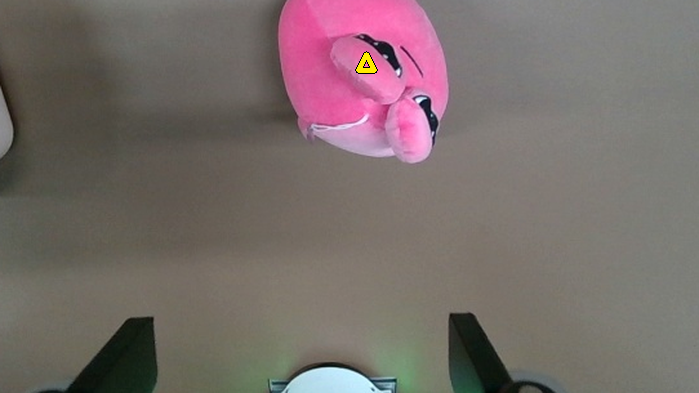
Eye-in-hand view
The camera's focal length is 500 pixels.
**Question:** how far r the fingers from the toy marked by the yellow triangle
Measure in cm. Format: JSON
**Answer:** {"estimate_cm": 22.0}

